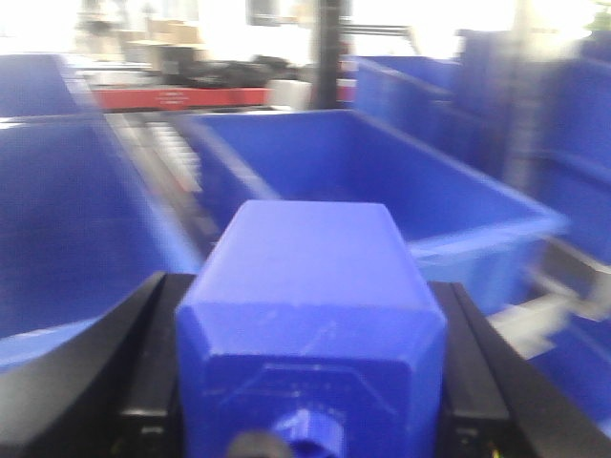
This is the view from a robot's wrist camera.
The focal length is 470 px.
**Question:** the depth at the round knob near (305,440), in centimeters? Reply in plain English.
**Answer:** The range from the camera to the round knob near (305,440) is 6.8 cm.

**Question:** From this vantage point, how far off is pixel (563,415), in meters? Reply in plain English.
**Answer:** The distance from the camera to pixel (563,415) is 0.070 m.

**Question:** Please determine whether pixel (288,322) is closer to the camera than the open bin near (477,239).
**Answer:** yes

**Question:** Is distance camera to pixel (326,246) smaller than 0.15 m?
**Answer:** yes

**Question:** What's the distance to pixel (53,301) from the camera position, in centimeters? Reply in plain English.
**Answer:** From where the picture was taken, pixel (53,301) is about 61.0 cm away.

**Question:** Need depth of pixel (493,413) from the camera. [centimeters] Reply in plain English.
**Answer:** Relative to the camera, pixel (493,413) sits at a depth of 7.2 cm.

